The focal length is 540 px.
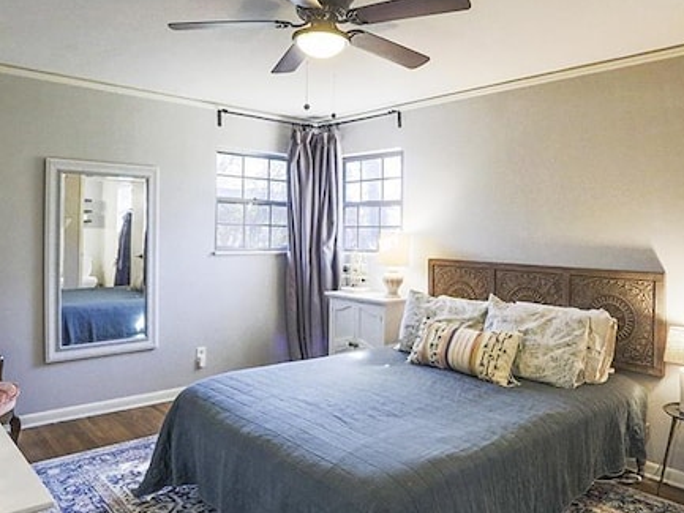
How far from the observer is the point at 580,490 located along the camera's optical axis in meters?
2.49

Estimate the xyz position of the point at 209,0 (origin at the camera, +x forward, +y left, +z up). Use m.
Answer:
(2.59, 0.63, 1.21)

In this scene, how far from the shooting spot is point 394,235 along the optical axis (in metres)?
4.48

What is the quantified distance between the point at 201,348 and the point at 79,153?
1837 mm

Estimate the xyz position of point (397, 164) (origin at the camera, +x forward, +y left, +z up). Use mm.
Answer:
(4838, -492, 812)

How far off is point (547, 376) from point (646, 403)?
0.71m

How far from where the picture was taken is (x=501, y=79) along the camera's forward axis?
3805mm

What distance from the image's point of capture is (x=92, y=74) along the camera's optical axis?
381cm

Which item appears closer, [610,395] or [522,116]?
[610,395]

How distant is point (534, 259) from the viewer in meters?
3.75

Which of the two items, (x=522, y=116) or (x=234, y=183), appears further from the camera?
(x=234, y=183)

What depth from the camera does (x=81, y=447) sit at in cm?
350

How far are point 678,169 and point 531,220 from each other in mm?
928

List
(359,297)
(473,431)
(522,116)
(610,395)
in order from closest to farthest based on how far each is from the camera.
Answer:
(473,431)
(610,395)
(522,116)
(359,297)

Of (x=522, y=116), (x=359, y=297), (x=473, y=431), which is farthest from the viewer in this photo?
(x=359, y=297)

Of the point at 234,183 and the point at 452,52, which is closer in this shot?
the point at 452,52

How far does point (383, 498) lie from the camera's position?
5.74ft

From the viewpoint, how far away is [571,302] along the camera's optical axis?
11.5 ft

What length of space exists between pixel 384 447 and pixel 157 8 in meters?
2.31

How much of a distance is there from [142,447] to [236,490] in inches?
59.9

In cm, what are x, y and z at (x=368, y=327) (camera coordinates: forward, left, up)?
(446, -22, -59)

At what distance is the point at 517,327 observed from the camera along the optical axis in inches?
125

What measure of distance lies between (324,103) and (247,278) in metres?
1.70
